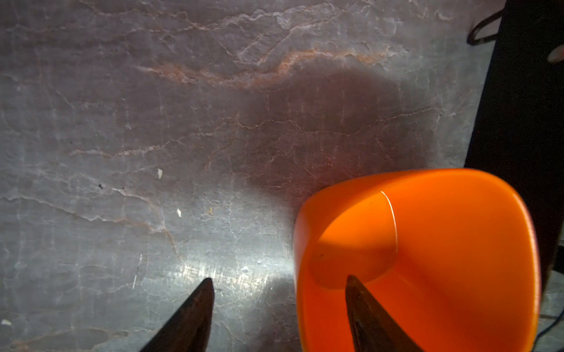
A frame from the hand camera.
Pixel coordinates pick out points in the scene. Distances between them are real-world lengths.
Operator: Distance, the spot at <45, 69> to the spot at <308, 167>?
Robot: 180 mm
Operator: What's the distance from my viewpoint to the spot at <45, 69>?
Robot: 124 mm
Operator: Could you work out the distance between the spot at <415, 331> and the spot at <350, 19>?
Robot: 201 mm
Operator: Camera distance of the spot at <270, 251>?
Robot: 153 mm
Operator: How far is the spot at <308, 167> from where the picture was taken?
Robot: 150 mm
